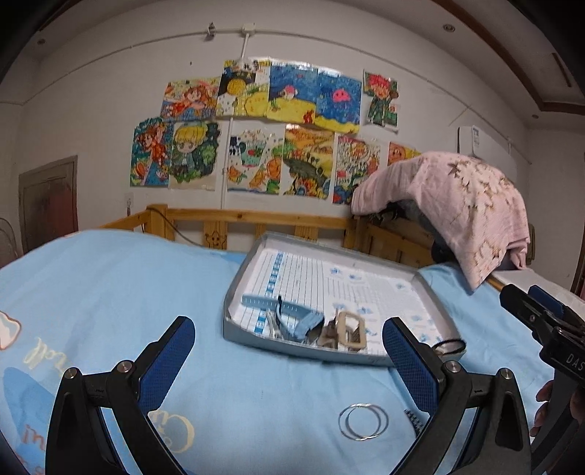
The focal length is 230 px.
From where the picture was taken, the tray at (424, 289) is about 40.3 cm away.
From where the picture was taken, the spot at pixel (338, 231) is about 116.1 cm away.
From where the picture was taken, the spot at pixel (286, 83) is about 90.5 cm away.
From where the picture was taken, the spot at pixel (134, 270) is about 25.0 cm away.
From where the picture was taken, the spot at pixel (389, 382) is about 22.2 cm away.
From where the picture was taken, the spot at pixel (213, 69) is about 82.1 cm away.
